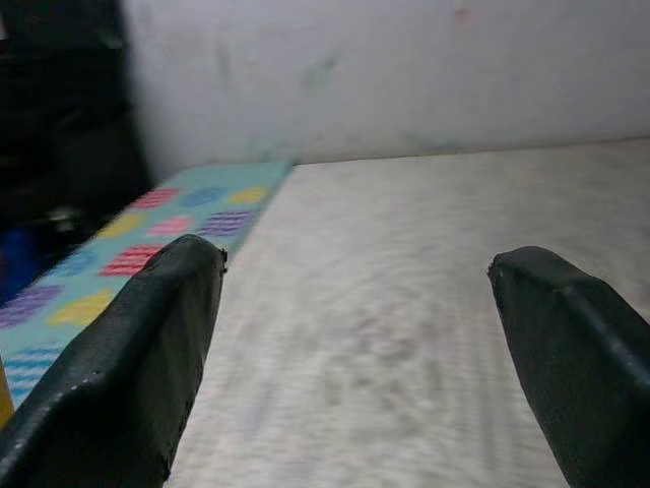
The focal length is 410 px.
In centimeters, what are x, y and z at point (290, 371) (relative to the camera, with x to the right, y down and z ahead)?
(-4.8, 19.5, 61.1)

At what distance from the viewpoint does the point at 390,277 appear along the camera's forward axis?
2.555 ft

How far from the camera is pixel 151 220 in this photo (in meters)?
1.15

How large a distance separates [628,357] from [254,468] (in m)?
0.51

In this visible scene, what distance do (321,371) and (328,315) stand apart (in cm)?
12.2

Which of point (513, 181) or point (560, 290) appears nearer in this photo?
point (560, 290)

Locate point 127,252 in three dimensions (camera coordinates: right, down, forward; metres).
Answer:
(-0.477, 0.033, 1.010)

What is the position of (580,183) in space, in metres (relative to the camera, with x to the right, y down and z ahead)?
(0.625, -0.134, 1.003)

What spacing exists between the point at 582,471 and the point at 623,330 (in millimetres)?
26

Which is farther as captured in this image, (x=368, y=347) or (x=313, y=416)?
(x=368, y=347)

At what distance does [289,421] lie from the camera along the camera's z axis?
21.11 inches

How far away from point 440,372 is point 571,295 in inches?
21.09

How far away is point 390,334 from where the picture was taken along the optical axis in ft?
2.12

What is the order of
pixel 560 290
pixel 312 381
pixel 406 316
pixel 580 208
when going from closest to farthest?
pixel 560 290 → pixel 312 381 → pixel 406 316 → pixel 580 208

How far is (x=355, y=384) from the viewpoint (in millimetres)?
571

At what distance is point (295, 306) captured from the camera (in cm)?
74.3

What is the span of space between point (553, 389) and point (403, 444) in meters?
0.46

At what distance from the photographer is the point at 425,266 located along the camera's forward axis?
0.79 m

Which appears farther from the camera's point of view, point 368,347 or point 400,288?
point 400,288

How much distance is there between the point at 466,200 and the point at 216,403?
72.8 cm

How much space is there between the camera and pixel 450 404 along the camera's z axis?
52.2 cm

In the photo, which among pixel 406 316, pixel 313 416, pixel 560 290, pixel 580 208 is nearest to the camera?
pixel 560 290

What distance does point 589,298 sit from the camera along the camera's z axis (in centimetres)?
7.2
